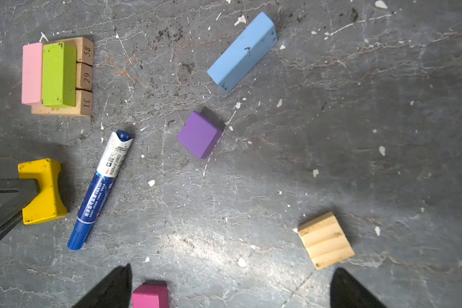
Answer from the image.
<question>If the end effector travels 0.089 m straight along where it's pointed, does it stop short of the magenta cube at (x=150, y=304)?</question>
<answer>no</answer>
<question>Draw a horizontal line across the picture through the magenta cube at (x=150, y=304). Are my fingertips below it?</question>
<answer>no</answer>
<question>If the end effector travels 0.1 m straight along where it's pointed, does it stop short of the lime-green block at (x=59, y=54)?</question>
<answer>yes</answer>
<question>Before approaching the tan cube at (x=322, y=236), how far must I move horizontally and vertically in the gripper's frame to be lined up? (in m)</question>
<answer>right by 0.070 m, then down by 0.045 m</answer>
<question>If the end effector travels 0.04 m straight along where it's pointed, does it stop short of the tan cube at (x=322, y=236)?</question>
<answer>yes</answer>
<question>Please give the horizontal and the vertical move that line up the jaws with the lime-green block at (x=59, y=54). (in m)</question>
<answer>left by 0.171 m, then up by 0.063 m</answer>
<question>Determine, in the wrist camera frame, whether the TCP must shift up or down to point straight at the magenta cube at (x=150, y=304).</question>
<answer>down</answer>
